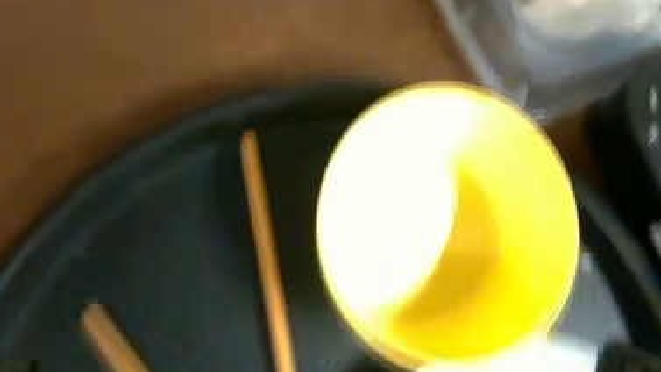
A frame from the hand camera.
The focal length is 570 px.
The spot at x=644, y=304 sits 0.302 m from the camera.
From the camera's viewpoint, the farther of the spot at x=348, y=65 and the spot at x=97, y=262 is the spot at x=348, y=65.
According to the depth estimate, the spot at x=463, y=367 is 0.241 m from the camera.
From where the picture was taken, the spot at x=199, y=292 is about 0.261 m away.
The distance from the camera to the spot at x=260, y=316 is 0.265 m.
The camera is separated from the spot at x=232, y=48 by 0.284 m.
